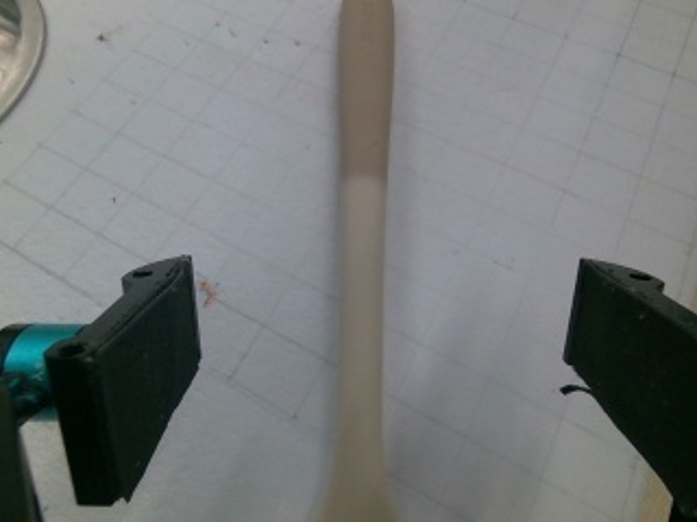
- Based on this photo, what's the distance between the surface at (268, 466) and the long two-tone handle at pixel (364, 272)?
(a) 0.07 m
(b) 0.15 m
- a
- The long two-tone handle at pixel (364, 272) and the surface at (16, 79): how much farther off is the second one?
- 0.03 m.
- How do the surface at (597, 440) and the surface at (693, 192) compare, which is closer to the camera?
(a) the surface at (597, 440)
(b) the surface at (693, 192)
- a
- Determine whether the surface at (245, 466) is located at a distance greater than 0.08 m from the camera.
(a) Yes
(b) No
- a
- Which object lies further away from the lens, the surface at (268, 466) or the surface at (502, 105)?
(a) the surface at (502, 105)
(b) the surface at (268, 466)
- a
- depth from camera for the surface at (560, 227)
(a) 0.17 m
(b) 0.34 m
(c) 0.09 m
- a
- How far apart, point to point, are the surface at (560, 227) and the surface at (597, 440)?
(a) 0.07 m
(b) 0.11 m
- a
